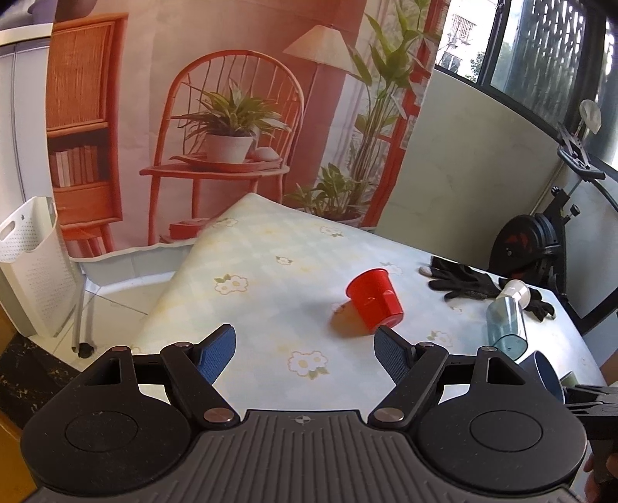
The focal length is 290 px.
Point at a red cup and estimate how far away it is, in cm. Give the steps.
Position in the image: (372, 294)
Edges: (356, 308), (395, 292)
Apparent span = √((395 − 356)² + (308 − 292)²) = 42 px
Physical span ≈ 5.4 cm
Distance = focal length × physical span ÷ apparent span = 290 × 5.4 ÷ 42 = 37.3 cm
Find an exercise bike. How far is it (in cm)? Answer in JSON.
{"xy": [528, 250], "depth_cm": 111.0}
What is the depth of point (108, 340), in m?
0.749
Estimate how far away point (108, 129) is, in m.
0.549
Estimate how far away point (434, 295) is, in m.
0.468
